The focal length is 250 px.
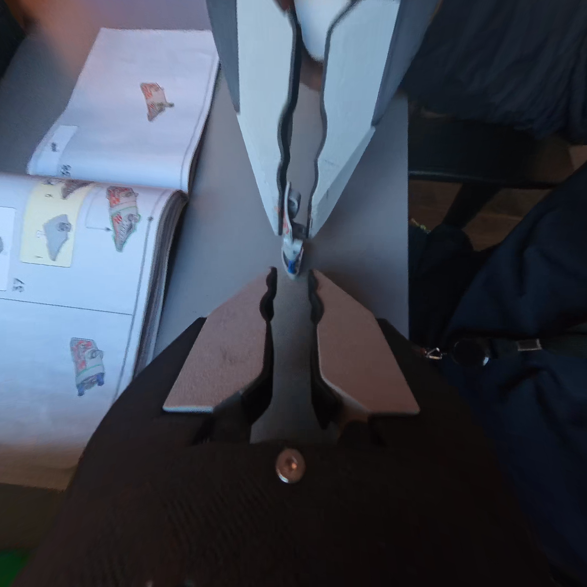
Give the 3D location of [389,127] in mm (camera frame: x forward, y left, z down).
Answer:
(216, -84, -146)

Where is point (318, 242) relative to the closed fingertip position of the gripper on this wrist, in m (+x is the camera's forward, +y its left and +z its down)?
(0.032, -0.019, -0.023)

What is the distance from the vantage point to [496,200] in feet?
3.595

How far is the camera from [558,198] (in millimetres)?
221

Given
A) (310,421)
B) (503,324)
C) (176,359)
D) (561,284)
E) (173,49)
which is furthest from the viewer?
(173,49)

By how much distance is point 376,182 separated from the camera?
0.200m

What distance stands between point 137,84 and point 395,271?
0.286m

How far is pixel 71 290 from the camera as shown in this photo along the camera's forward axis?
158 millimetres

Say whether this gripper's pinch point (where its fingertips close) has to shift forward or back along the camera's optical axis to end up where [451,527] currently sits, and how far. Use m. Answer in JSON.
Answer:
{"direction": "back", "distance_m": 0.110}

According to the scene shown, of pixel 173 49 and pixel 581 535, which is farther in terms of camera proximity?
pixel 173 49

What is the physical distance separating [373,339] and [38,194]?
22.7 centimetres

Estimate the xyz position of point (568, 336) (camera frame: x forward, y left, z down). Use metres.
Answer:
(0.169, -0.189, 0.030)

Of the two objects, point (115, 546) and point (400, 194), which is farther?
point (400, 194)

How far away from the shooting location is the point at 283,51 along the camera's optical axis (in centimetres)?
10.7

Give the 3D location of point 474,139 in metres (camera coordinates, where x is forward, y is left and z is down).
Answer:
(0.301, -0.221, -0.188)

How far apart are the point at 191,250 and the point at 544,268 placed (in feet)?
0.920

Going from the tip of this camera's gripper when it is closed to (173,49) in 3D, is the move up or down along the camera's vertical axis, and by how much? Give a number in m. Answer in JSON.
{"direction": "up", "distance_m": 0.224}

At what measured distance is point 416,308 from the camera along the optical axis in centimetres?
30.6

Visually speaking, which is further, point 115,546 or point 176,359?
point 176,359

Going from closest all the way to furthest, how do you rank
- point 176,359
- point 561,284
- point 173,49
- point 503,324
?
point 176,359 → point 561,284 → point 503,324 → point 173,49

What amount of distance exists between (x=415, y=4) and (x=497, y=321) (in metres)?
0.225

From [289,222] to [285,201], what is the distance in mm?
12

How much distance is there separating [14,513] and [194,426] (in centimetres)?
17.3

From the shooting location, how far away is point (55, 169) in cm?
19.3

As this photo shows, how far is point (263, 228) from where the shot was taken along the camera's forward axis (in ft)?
0.615

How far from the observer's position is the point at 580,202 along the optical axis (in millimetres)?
197

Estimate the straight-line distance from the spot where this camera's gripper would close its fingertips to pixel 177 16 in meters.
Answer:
0.319
